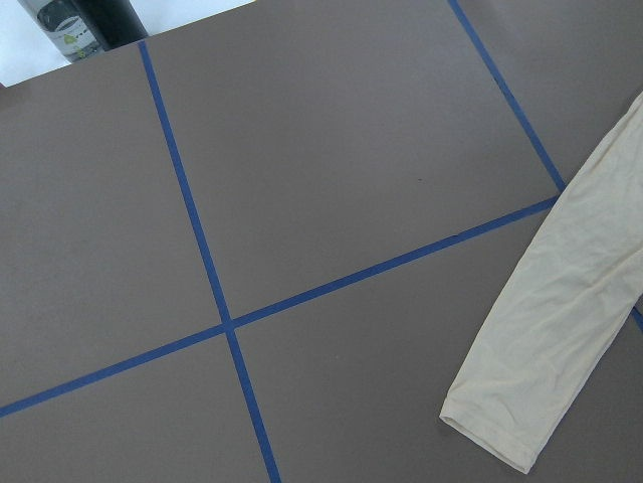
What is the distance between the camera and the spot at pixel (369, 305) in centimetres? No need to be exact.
50 cm
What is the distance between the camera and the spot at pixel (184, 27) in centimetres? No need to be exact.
63 cm
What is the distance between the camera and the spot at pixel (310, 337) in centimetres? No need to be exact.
50 cm
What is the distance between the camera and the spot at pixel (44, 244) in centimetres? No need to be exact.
55 cm
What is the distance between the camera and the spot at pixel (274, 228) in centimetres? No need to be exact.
54 cm
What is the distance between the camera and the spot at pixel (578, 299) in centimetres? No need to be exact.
49 cm
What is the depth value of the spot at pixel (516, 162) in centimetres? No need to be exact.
54 cm
